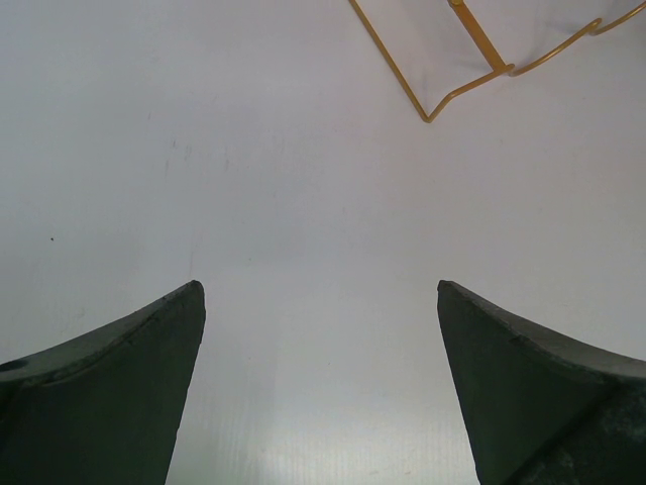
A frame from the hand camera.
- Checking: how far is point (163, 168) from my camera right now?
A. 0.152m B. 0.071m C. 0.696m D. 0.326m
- D
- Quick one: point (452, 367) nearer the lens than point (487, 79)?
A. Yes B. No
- A
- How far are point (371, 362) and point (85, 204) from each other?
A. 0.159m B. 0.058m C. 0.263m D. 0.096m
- C
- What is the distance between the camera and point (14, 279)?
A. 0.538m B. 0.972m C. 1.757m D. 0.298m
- D
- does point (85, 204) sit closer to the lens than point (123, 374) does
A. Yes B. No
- B
